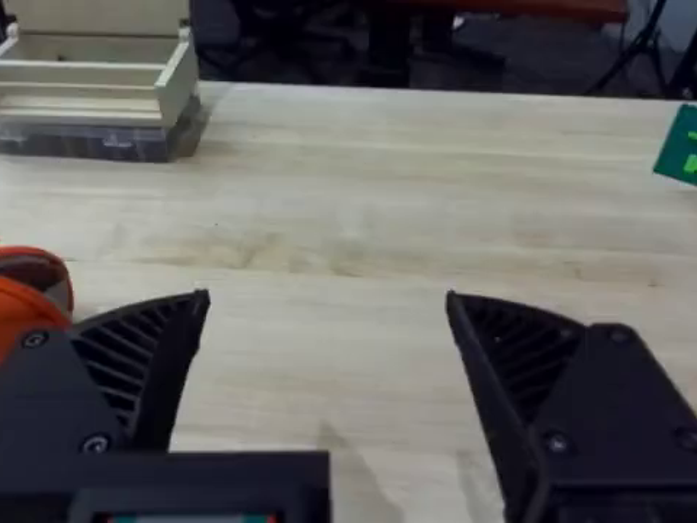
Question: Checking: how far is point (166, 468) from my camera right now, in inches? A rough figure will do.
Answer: 4 in.

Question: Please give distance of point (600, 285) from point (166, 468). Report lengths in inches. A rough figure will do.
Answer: 15 in.

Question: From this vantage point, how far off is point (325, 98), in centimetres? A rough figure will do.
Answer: 61 cm.

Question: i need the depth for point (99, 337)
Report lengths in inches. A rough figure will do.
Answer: 6 in.

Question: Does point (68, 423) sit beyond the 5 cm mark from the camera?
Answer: Yep.

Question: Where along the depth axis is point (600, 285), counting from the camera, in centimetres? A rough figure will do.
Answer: 41 cm.

